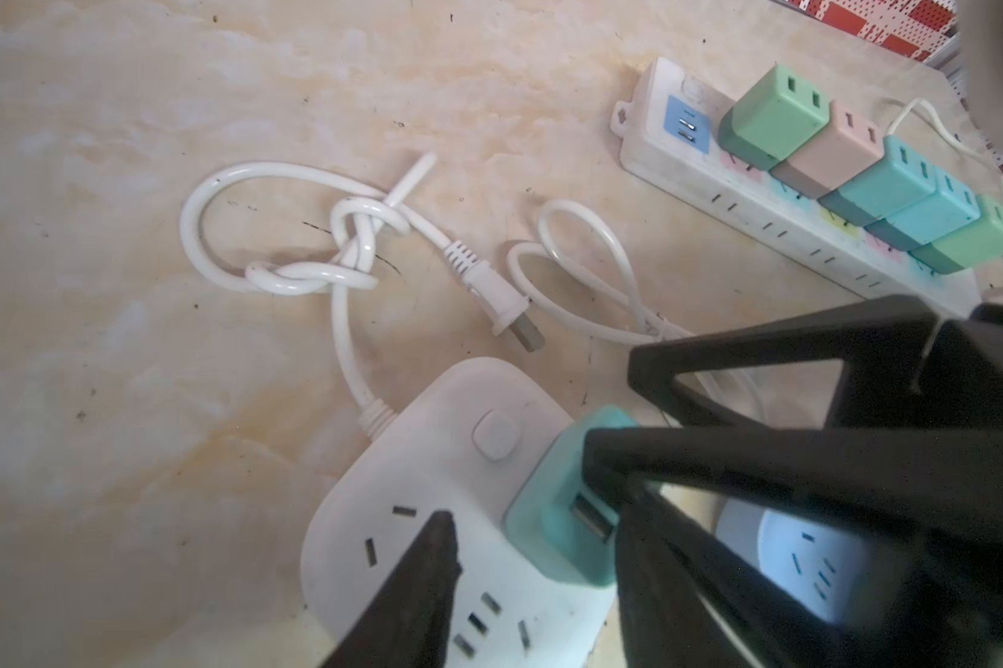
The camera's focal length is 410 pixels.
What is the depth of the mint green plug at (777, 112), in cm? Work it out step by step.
True size ≈ 4.4 cm
Endpoints: (752, 86), (805, 141)
Size in pixels = √((805 - 752)² + (141 - 86)²) = 76 px
Depth = focal length × true size / size in pixels = 410 × 4.4 / 76 = 23.7 cm
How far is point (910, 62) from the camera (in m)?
0.536
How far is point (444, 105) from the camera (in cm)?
23.6
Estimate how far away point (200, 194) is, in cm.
16.7
